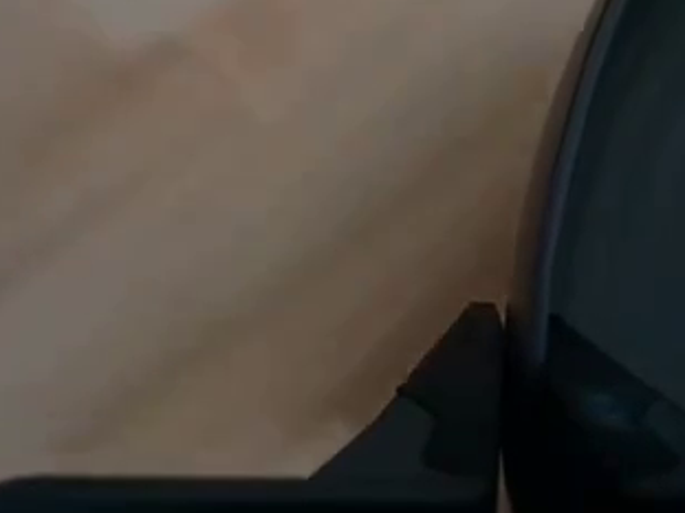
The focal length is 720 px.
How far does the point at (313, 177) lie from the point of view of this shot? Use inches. 7.3 inches from the camera.
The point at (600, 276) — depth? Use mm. I'd estimate 115 millimetres.
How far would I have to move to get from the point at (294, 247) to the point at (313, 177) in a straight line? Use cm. ~1.9 centimetres
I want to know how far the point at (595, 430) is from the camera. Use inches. Somewhere near 2.6 inches.
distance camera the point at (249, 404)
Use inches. Estimated at 7.1 inches.
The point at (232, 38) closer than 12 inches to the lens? yes
